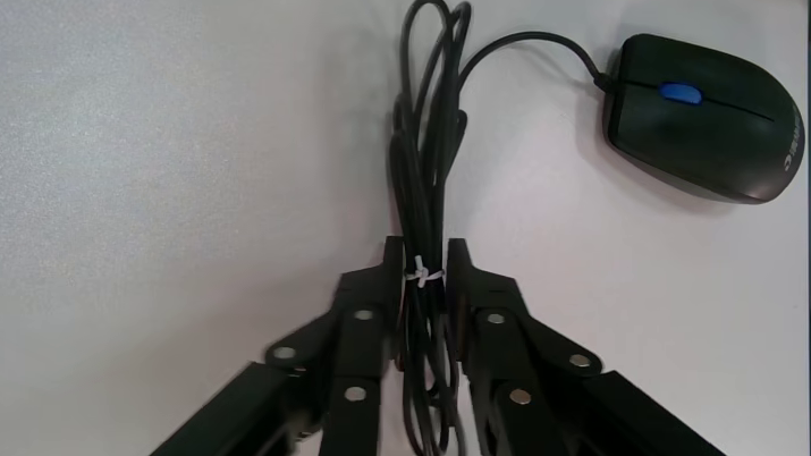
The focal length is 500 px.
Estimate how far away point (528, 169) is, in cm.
19.6
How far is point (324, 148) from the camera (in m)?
0.171
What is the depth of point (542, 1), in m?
0.199
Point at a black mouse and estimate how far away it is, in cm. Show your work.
Location: (706, 118)
Edges: (608, 91), (801, 152)
Span in the image = √((801 - 608)² + (152 - 91)²) = 202 px
True span ≈ 8.6 cm
Depth = focal length · true span / span in the image = 500 · 8.6 / 202 = 21.3 cm
